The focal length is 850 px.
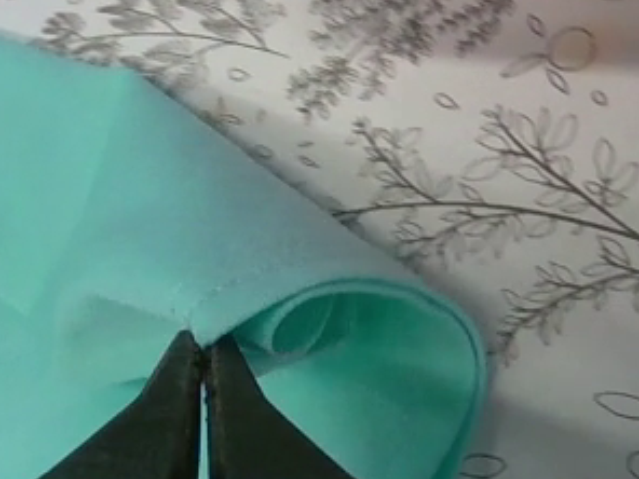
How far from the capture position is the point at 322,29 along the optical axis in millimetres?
211

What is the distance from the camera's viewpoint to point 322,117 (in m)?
0.208

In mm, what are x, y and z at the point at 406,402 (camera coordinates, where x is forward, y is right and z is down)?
(185, 18, 35)

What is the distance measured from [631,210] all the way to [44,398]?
17.8 centimetres

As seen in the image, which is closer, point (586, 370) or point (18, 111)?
point (586, 370)

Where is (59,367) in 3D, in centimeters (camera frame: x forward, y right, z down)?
(25.0, -7.9, 3.9)

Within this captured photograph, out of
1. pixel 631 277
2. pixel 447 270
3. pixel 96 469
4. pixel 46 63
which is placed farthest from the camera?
pixel 46 63

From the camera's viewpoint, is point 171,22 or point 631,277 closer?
point 631,277

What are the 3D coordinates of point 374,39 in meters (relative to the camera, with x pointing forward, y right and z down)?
(0.202, 0.013, -0.047)

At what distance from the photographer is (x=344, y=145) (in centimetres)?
20.4

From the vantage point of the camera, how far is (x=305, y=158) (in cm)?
21.0

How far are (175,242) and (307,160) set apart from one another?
43 millimetres

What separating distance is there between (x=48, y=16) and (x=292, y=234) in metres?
0.148

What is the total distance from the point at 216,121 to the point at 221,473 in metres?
0.155

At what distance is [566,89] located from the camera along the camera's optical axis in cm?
17.7

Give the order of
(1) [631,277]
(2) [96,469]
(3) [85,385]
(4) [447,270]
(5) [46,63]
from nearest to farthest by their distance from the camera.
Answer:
1. (2) [96,469]
2. (1) [631,277]
3. (4) [447,270]
4. (3) [85,385]
5. (5) [46,63]

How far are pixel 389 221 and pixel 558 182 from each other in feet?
0.125

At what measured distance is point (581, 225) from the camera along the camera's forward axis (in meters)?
0.172

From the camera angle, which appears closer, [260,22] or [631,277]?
[631,277]

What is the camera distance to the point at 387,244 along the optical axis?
0.195 meters

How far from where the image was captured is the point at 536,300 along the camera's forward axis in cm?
17.6

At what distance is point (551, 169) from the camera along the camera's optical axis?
0.580ft

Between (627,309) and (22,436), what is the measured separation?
0.185 meters
